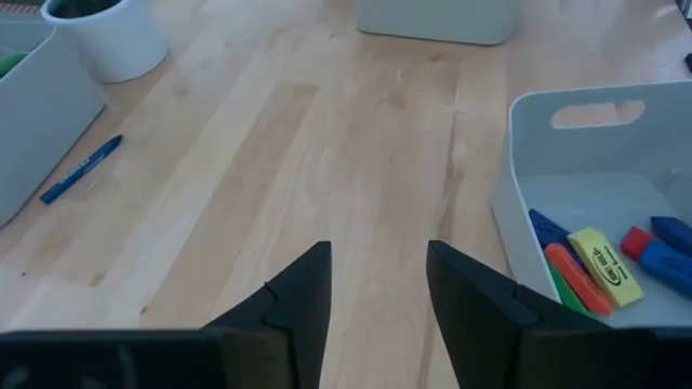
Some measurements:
Input: To push the white plant pot seen at x=119, y=37 off the farther of the photo's left and right edges, which side of it do I poke, left or right?
Output: Left
Input: Swinging the camera right or left: which one points it more at the white plant pot seen at x=119, y=37?
Output: Left
